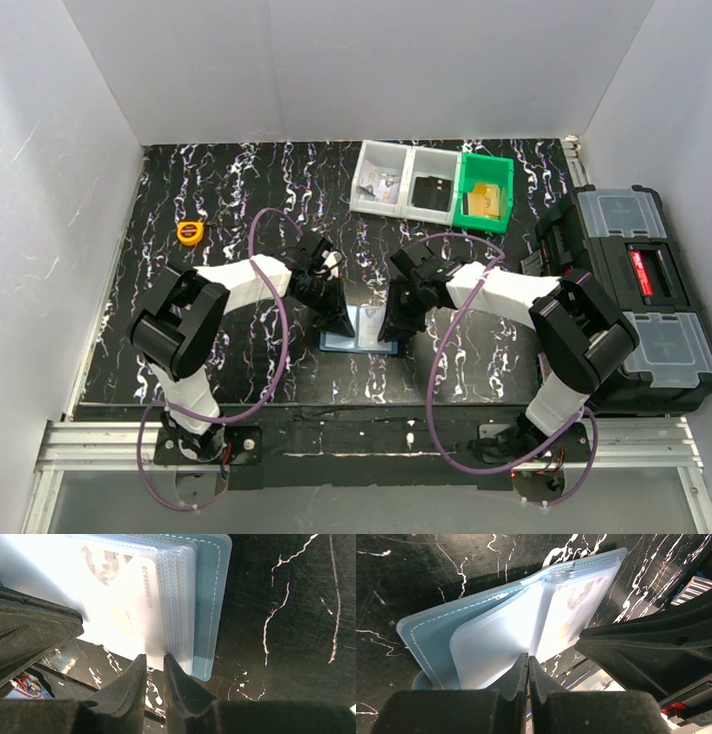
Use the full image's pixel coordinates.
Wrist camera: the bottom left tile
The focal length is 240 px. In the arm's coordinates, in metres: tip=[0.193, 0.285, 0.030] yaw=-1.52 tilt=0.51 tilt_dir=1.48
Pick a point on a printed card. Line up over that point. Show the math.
Printed card: pixel (115, 591)
Where the gripper would land: (156, 654)
Offset right in the picture ≈ -0.023 m
Offset up in the picture ≈ 0.042 m
Picture right, in the arm's axes = (cos(yaw), sin(yaw)) = (cos(-1.52), sin(-1.52)) = (0.051, -0.999)
Picture up, in the arm's axes = (-sin(yaw), cos(yaw)) = (0.999, 0.051)
Move = offset right × picture right + offset up × picture up = -0.023 × (0.051, -0.999) + 0.042 × (0.999, 0.051) = (0.041, 0.025) m
Goal = tip + move = (0.193, 0.285) + (0.041, 0.025) = (0.234, 0.310) m
Length of the move = √(0.041² + 0.025²) = 0.048 m
Lined up before moving (within 0.02 m)? 0.048 ≥ 0.02, so no
